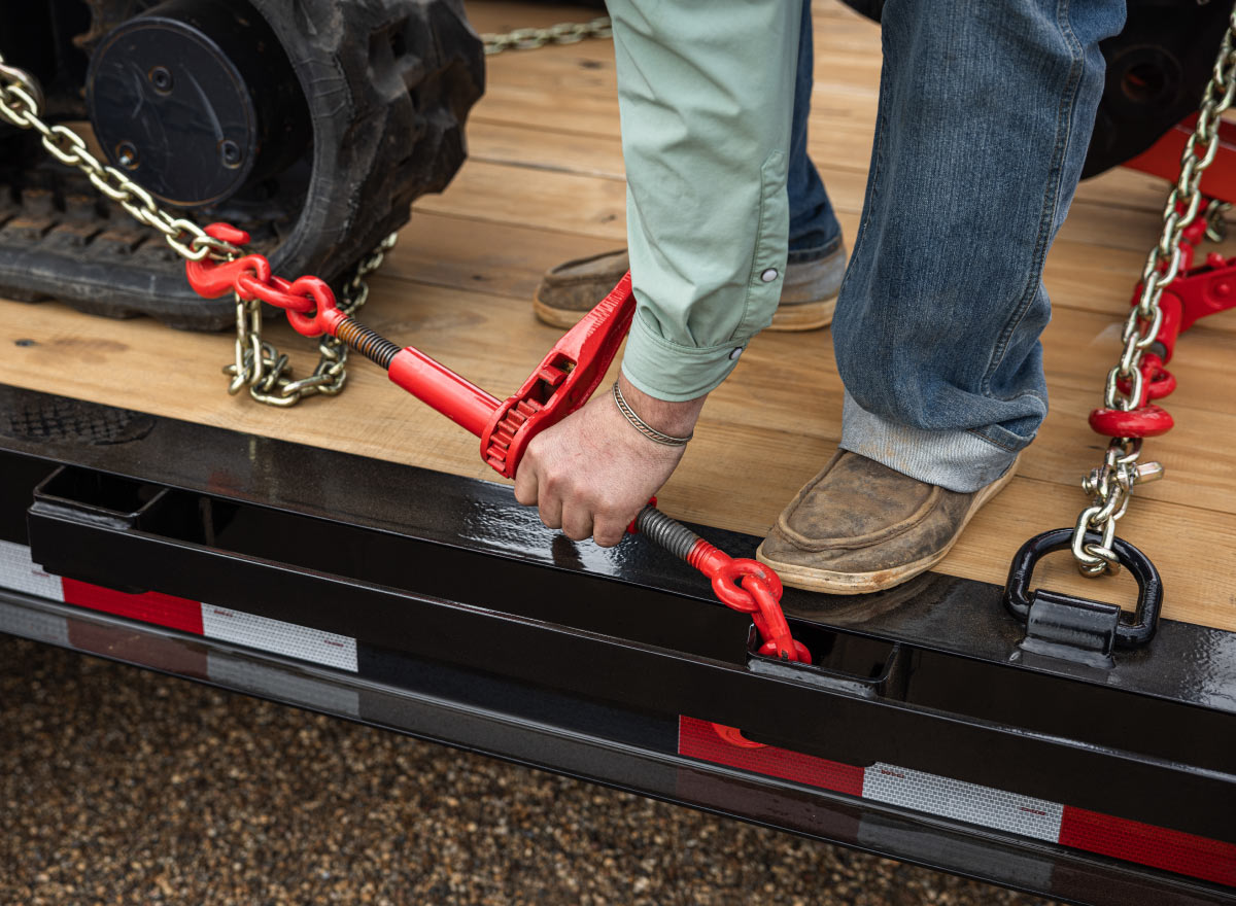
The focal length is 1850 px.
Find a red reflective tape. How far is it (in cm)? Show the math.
Location: (767, 759)
Endpoints: (679, 735), (861, 785)
Apparent span = sqrt((861 - 679)^2 + (785 - 735)^2) = 189 px
True span: about 14.7 cm
Depth = focal length * true span / apparent span = 1850 * 14.7 / 189 = 143.9 cm
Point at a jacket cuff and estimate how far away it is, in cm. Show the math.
Location: (675, 363)
Endpoints: (623, 357), (731, 370)
Apparent span = sqrt((731 - 623)^2 + (370 - 357)^2) = 109 px
True span: about 8.0 cm
Depth = focal length * true span / apparent span = 1850 * 8.0 / 109 = 135.8 cm
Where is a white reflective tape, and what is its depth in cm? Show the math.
Location: (962, 802)
Endpoints: (863, 777), (1058, 825)
Apparent span = sqrt((1058 - 863)^2 + (825 - 777)^2) = 201 px
True span: about 15.1 cm
Depth = focal length * true span / apparent span = 1850 * 15.1 / 201 = 139.0 cm
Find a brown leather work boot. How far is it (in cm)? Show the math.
Location: (610, 270)
Endpoints: (538, 289), (836, 289)
Apparent span = 836 - 538 = 298 px
True span: about 30.7 cm
Depth = focal length * true span / apparent span = 1850 * 30.7 / 298 = 190.6 cm
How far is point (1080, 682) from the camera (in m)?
1.333
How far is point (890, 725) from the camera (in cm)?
133.6
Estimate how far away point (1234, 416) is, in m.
1.751
